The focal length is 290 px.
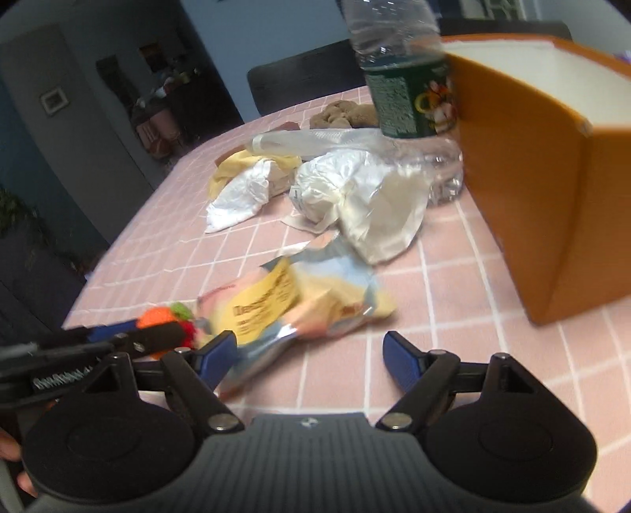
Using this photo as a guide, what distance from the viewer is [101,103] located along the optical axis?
186.4cm

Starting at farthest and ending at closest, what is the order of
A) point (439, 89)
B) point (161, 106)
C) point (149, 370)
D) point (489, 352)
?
point (161, 106) → point (439, 89) → point (489, 352) → point (149, 370)

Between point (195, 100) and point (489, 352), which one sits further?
point (195, 100)

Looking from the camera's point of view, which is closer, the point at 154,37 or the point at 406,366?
the point at 406,366

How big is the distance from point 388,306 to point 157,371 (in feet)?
0.401

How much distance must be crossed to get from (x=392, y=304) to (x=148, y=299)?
25.2cm

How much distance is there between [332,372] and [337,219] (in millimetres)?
103

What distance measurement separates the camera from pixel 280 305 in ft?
0.531

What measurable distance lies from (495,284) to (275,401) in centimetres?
14.9

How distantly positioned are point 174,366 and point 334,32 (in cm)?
200.4

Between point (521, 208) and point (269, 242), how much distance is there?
0.209 meters

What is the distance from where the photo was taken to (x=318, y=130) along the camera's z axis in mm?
259

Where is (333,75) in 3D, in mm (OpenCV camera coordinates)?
(55, -460, 613)

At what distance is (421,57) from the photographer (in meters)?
0.140

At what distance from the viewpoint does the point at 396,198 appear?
188 millimetres

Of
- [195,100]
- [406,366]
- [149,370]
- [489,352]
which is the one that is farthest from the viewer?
[195,100]

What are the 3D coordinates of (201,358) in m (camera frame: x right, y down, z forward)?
(-0.041, 0.035, 0.103)

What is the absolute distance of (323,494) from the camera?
1.40 inches

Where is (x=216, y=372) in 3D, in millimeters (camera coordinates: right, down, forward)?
(-38, 44, 111)

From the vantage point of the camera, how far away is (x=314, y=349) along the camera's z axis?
0.573 ft

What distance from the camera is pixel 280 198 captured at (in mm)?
319

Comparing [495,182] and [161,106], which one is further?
[161,106]

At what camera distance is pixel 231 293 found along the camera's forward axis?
0.183m
